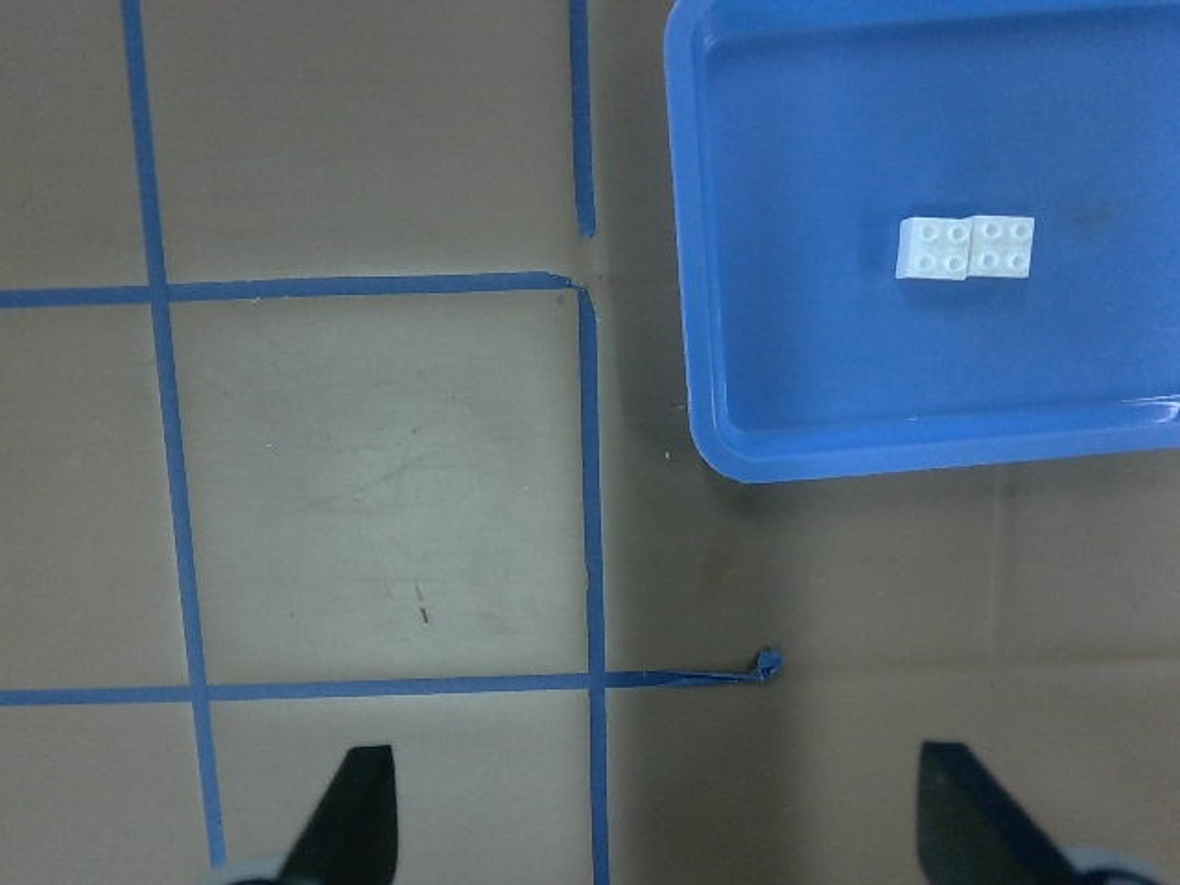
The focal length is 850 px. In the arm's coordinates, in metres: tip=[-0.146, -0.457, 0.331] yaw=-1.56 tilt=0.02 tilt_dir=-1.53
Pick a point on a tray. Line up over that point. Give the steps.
Tray: at (830, 371)
Where the gripper would land: (610, 479)
Gap right in the picture: about 0.128 m
Gap up in the picture: about 0.060 m
Picture right, in the arm's axes = (cos(yaw), sin(yaw)) = (cos(-1.56), sin(-1.56)) = (0.011, -1.000)
Picture up, in the arm's axes = (-sin(yaw), cos(yaw)) = (1.000, 0.011)
Move = gap right * picture right + gap up * picture up = 0.128 * (0.011, -1.000) + 0.060 * (1.000, 0.011) = (0.061, -0.127) m
Target = tip + move = (-0.146, -0.457) + (0.061, -0.127) = (-0.085, -0.584) m
Length of the move = sqrt(0.061^2 + (-0.127)^2) = 0.141 m
Already lined up (within 0.02 m)? 0.141 >= 0.02, so no
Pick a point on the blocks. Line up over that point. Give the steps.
Blocks: at (965, 247)
Where the gripper would land: (610, 479)
Gap right in the picture: about 0.194 m
Gap up in the picture: about 0.125 m
Picture right, in the arm's axes = (cos(yaw), sin(yaw)) = (cos(-1.56), sin(-1.56)) = (0.011, -1.000)
Picture up, in the arm's axes = (-sin(yaw), cos(yaw)) = (1.000, 0.011)
Move = gap right * picture right + gap up * picture up = 0.194 * (0.011, -1.000) + 0.125 * (1.000, 0.011) = (0.127, -0.193) m
Target = tip + move = (-0.146, -0.457) + (0.127, -0.193) = (-0.019, -0.650) m
Length of the move = sqrt(0.127^2 + (-0.193)^2) = 0.231 m
Already lined up (within 0.02 m)? 0.231 >= 0.02, so no
